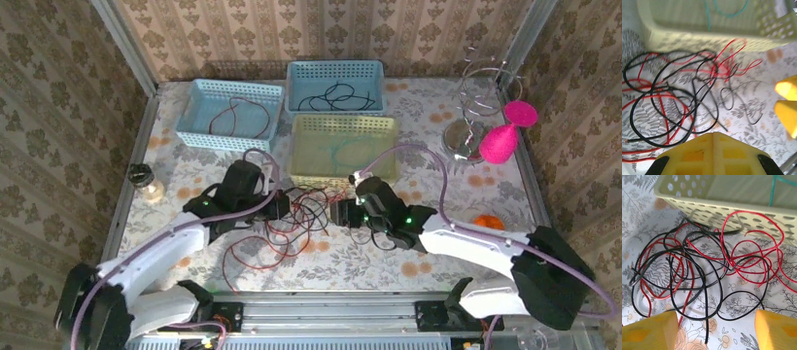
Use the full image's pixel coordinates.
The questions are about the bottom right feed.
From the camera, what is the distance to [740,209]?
128mm

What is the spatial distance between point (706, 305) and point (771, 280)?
87 mm

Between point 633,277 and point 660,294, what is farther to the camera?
point 633,277

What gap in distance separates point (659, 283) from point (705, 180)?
0.181 meters

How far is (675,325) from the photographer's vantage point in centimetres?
9.0

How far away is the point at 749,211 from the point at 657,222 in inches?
8.59

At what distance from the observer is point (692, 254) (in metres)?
0.231

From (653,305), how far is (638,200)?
0.805 feet

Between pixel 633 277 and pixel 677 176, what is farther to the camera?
pixel 633 277

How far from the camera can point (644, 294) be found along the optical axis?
9.82 inches

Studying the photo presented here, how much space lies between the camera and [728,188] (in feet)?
0.779

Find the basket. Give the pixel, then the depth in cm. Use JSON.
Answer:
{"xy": [752, 215], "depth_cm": 13.8}

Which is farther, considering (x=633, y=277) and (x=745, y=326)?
(x=633, y=277)

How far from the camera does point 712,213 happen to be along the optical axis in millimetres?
173

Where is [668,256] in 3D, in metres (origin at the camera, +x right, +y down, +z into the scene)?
(-0.068, -0.010, 0.258)

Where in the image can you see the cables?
(701, 266)

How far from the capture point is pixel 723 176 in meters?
0.248

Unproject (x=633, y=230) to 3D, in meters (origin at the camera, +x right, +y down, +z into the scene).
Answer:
(-0.161, -0.067, 0.324)

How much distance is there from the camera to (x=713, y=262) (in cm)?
21.7
